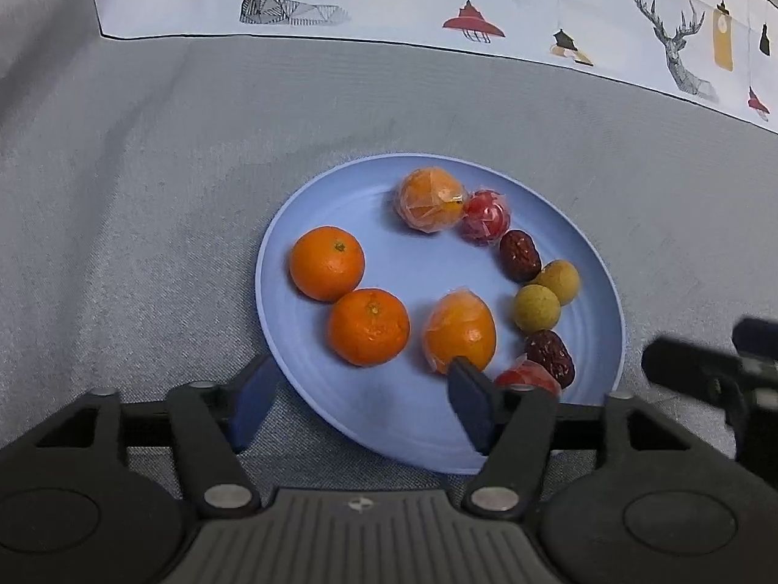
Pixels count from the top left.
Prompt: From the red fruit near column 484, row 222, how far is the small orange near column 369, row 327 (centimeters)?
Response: 11.1 centimeters.

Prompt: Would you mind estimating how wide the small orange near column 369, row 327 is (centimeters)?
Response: 3.8 centimeters.

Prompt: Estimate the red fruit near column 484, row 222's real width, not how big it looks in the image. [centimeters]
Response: 3.0 centimeters.

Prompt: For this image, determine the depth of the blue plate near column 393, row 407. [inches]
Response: 8.1 inches.

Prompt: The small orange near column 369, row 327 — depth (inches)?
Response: 8.0 inches.

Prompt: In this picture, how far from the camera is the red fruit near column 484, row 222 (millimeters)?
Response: 270 millimeters.

